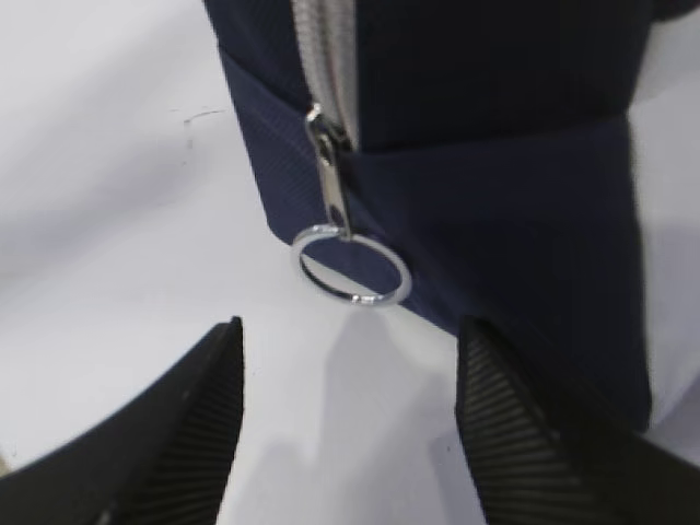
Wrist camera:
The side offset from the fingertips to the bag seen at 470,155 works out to 2.3cm right.
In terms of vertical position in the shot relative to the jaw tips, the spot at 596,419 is further down.
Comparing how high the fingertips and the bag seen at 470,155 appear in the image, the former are lower.
